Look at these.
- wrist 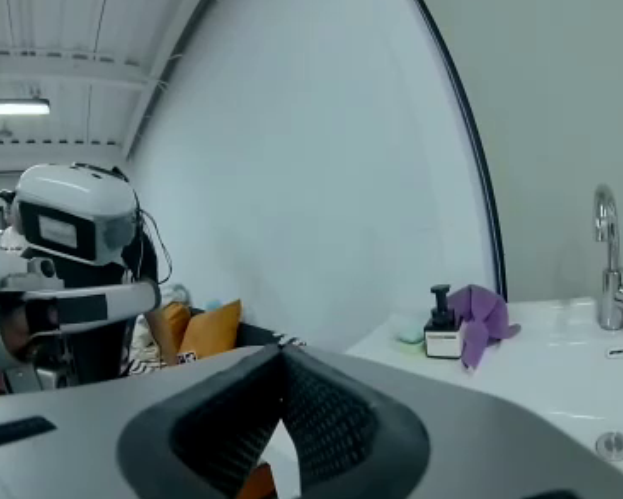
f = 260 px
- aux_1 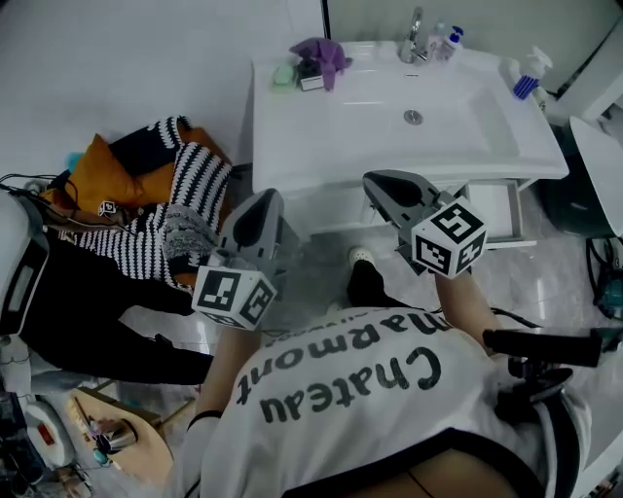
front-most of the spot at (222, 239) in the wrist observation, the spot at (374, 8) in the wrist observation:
The spot at (374, 8) in the wrist observation.
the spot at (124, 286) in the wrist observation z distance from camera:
166 mm.
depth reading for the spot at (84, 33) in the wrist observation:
1106 mm.
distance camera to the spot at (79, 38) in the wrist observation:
1124 mm.
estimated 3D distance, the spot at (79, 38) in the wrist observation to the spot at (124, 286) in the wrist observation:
2494 mm.
